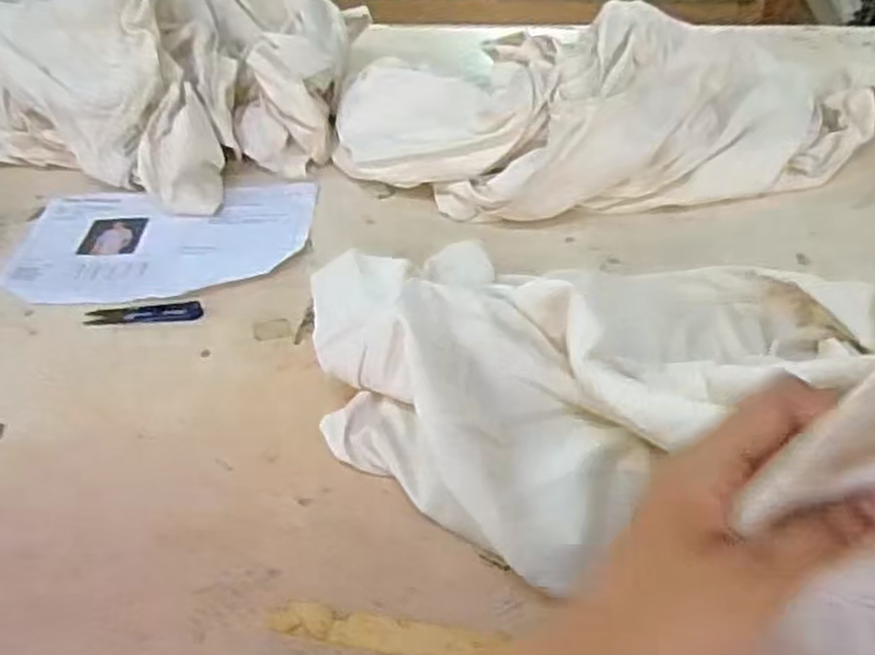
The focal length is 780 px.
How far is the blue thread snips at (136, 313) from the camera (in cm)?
70.7
